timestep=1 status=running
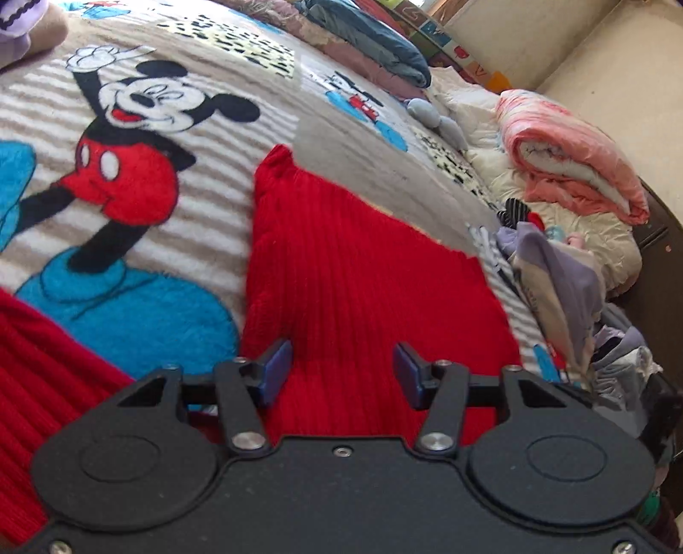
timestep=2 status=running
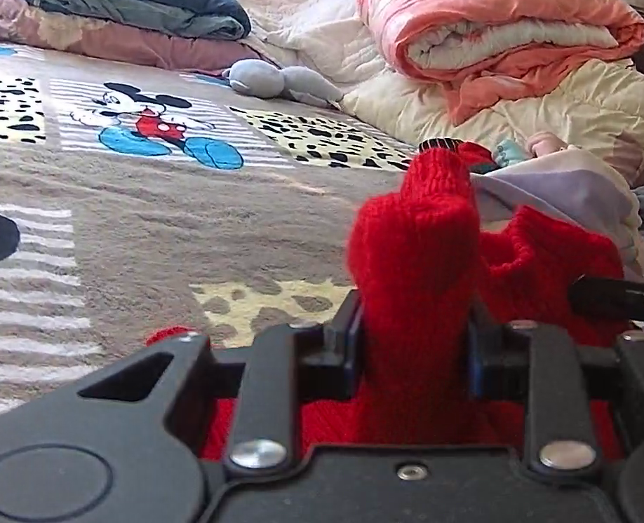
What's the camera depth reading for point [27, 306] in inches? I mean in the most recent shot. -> roughly 11.1 inches
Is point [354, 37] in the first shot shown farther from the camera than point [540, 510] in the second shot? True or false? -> true
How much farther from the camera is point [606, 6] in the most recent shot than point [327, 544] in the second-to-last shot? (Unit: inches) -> 34.7 inches
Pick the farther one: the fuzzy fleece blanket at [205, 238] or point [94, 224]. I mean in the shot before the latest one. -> the fuzzy fleece blanket at [205, 238]
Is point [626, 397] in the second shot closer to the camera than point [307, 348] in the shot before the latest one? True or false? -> true
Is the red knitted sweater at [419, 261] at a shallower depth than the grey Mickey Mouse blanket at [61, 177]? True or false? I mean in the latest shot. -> true
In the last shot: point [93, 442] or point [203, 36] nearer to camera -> point [93, 442]
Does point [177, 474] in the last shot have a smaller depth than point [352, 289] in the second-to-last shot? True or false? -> true
